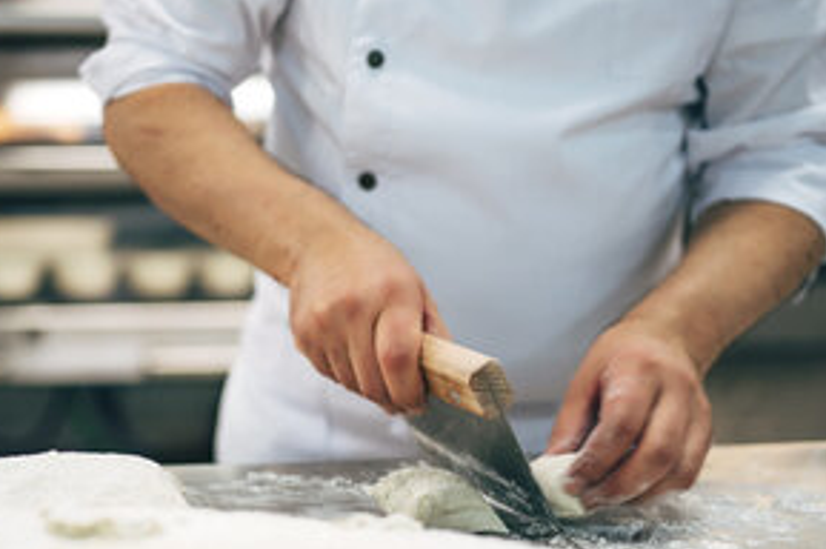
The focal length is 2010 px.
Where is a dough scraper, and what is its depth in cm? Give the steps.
Position in the image: (478, 436)
Opposite edges: (427, 335), (535, 536)
Size in pixels = √((535 − 427)² + (536 − 335)²) = 228 px
Actual size ≈ 13.6 cm
Depth = focal length × actual size ÷ size in pixels = 2010 × 13.6 ÷ 228 = 119.9 cm
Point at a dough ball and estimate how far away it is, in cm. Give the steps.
Position in the image: (435, 498)
Opposite edges: (375, 484), (501, 521)
Size in pixels = √((501 − 375)² + (521 − 484)²) = 131 px
Actual size ≈ 7.7 cm
Depth = focal length × actual size ÷ size in pixels = 2010 × 7.7 ÷ 131 = 118.1 cm
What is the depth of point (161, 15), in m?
1.437
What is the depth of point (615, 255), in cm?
144.3
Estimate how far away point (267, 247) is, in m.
1.321
